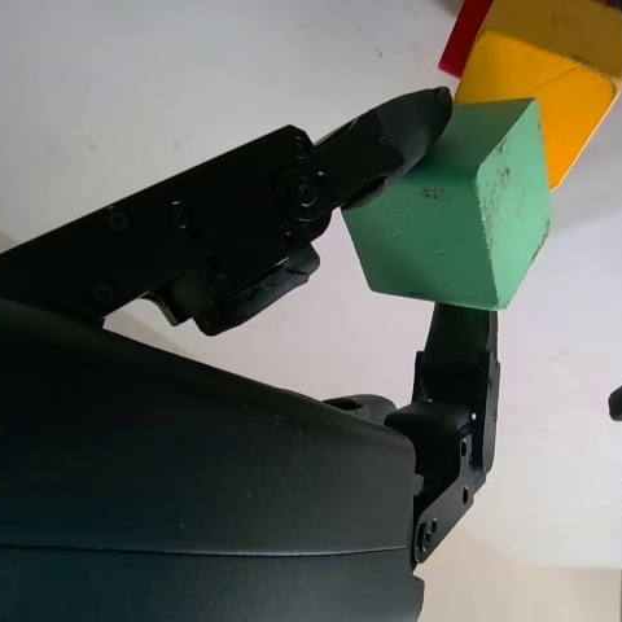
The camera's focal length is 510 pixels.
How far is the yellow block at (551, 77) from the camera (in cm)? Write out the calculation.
Physical size ~ 4.6 cm
Endpoints: (482, 31), (605, 113)
Apparent size = sqrt((605 - 482)**2 + (113 - 31)**2) = 148 px
Distance = focal length * physical size / apparent size = 510 * 4.6 / 148 = 15.9 cm
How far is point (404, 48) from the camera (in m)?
0.266
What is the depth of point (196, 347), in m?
0.595
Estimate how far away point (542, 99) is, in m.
0.162
